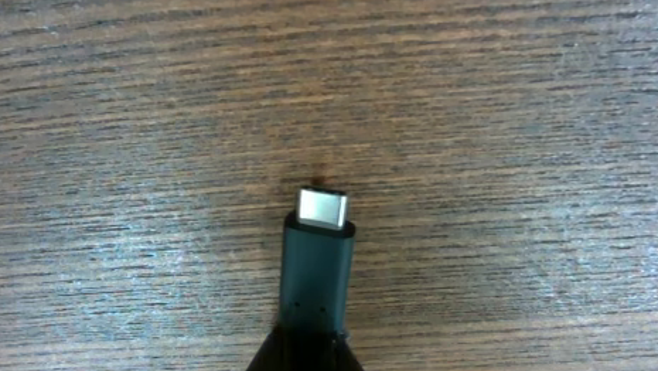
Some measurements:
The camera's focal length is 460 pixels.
### What distance separates the surface at (266, 322) from the camera? [cm] Answer in a sentence.
Looking through the camera, the surface at (266, 322) is about 9.2 centimeters away.

### How much is the distance from the surface at (408, 254) to the surface at (477, 176)? [cm] Answer in a sentence.
The distance separating the surface at (408, 254) and the surface at (477, 176) is roughly 1.9 centimeters.

### Where along the depth axis is the surface at (135, 33), counting from the camera? [cm] Answer in a sentence.
The distance from the camera to the surface at (135, 33) is 6.8 centimeters.

### Give me the range from the camera to the surface at (477, 176). [cm] Answer in a sentence.
The z-distance from the camera to the surface at (477, 176) is 7.9 centimeters.

### What is the distance between the camera and the surface at (343, 53)? [cm] Answer in a sentence.
The depth of the surface at (343, 53) is 7.0 centimeters.

### Report the depth value at the surface at (408, 254). [cm] Answer in a sentence.
The scene depth at the surface at (408, 254) is 8.6 centimeters.

### What's the distance from my viewpoint to the surface at (402, 121)? [cm] Answer in a sentence.
Along the camera's viewing axis, the surface at (402, 121) is 7.5 centimeters out.

### Need depth of the surface at (641, 327) from the camera. [cm] Answer in a sentence.
As far as I can tell, the surface at (641, 327) is 9.4 centimeters from the camera.

